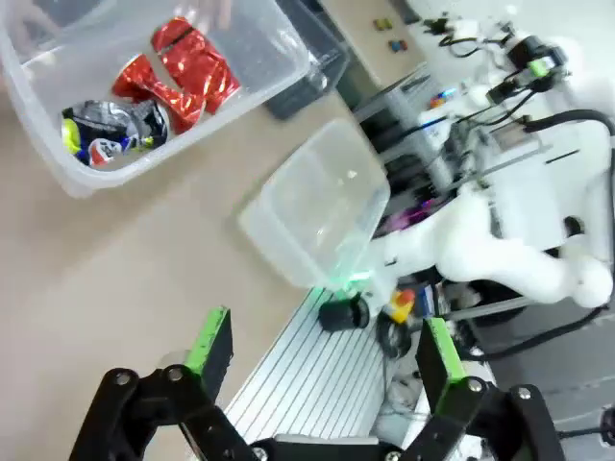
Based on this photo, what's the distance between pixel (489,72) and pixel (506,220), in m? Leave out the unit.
1.086
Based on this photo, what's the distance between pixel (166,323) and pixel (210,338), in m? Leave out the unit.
0.376
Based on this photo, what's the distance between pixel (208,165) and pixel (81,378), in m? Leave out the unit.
0.385
